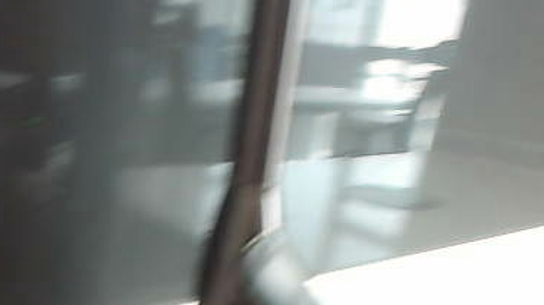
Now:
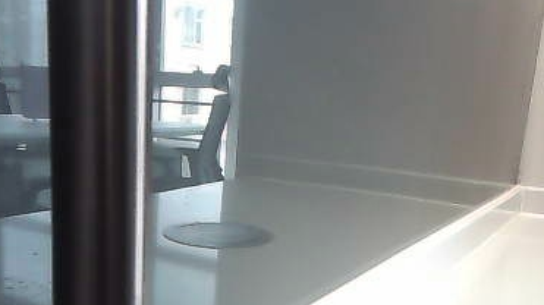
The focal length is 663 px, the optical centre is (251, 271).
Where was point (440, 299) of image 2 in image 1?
out of view
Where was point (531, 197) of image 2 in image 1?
out of view
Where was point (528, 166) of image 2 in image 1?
out of view
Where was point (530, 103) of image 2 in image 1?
out of view
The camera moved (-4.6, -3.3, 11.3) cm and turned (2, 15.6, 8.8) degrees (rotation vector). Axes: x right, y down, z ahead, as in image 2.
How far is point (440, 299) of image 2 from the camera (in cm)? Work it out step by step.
Match in image 1: out of view, so can't triangulate
Depth ≈ 70.8 cm
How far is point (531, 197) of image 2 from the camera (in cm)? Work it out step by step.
Match in image 1: out of view, so can't triangulate
Depth ≈ 126.8 cm
